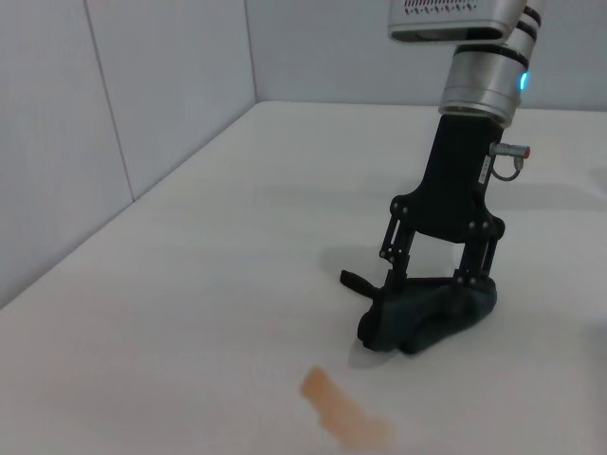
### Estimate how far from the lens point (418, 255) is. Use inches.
Looks like 22.3 inches.

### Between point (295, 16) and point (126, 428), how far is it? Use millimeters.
Straight line: 698 millimeters.

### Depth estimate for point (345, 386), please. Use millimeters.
I'd say 425 millimeters.

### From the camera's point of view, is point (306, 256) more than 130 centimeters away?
No

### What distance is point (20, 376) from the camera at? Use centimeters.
Close to 45.3 centimeters.

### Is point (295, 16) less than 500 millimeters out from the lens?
No

